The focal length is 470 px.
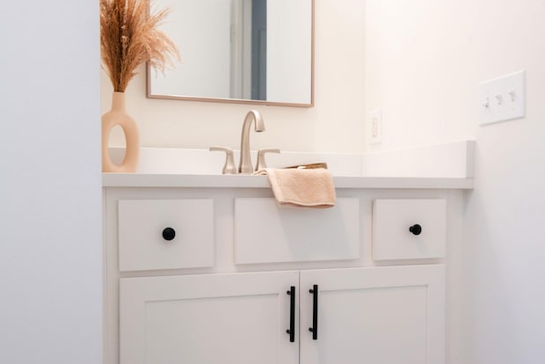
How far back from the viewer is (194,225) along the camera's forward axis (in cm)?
109

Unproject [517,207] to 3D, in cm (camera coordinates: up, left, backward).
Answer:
(-6, -59, -112)

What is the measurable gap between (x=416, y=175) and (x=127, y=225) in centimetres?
90

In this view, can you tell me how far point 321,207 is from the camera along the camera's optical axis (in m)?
1.14

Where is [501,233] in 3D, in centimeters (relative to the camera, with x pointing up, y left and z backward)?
(-13, -58, -118)

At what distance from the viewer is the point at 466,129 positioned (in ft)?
4.27

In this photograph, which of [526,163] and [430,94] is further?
[430,94]

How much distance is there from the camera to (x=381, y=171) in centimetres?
169

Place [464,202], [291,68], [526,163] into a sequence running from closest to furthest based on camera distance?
1. [526,163]
2. [464,202]
3. [291,68]

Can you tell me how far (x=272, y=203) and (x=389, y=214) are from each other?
0.32 metres

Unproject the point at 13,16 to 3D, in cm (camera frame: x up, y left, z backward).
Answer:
(25, 39, -71)

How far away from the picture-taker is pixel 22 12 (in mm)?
712

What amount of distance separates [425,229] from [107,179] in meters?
0.82

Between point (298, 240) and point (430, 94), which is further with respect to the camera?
point (430, 94)

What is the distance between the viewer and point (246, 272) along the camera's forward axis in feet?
3.74

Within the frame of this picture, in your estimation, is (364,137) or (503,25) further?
(364,137)

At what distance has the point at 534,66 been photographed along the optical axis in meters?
1.08

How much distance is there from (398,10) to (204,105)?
759mm

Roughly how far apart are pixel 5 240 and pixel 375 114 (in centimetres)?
136

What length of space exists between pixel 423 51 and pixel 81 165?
3.77 ft

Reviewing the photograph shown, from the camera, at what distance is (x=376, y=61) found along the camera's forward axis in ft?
5.81

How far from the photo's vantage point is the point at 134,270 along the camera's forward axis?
106 cm

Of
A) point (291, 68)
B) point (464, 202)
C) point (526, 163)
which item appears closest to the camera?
point (526, 163)
